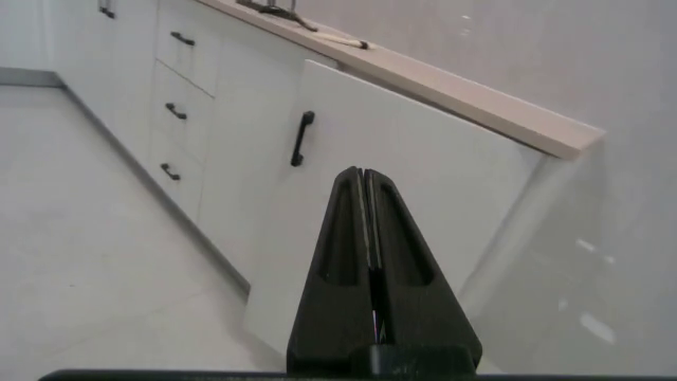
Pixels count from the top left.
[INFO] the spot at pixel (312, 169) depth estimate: 737 millimetres
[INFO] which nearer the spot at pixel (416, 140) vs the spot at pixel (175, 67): the spot at pixel (416, 140)
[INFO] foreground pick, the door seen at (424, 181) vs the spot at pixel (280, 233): the door seen at (424, 181)
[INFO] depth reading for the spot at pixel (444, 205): 557 millimetres
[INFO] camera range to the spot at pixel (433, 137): 561 millimetres
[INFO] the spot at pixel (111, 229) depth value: 1204 millimetres
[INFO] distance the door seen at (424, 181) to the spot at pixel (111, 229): 1139 millimetres
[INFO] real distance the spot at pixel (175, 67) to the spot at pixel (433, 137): 905 millimetres
